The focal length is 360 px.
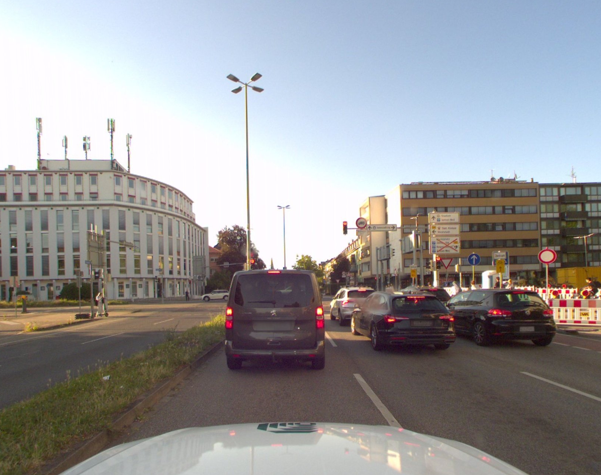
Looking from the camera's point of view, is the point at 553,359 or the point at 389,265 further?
the point at 389,265

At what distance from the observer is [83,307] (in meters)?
35.2

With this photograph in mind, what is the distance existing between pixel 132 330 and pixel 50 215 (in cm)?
5442

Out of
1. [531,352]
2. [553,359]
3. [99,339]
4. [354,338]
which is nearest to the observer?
[553,359]

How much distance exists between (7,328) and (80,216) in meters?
44.7

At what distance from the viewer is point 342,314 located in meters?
13.9

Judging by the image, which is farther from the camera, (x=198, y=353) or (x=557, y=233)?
(x=557, y=233)

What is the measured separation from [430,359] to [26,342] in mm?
12471

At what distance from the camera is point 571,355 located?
7.91m

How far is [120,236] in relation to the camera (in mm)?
58077

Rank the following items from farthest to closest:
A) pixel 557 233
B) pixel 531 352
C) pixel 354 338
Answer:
pixel 557 233 → pixel 354 338 → pixel 531 352

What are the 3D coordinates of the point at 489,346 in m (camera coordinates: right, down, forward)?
(4.73, 2.74, 9.03)

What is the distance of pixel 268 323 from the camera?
6204mm

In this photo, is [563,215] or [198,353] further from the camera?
[563,215]

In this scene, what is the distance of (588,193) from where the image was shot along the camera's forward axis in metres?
64.3

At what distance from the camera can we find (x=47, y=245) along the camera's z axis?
5559cm

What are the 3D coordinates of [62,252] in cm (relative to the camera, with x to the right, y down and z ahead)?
(-3817, 244, 5579)

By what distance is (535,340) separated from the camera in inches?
371

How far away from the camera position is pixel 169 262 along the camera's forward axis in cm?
6722

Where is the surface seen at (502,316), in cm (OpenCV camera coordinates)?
(491, 195, 891)

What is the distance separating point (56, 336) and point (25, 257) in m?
54.2

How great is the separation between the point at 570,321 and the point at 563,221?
6236cm

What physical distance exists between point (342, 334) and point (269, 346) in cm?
610
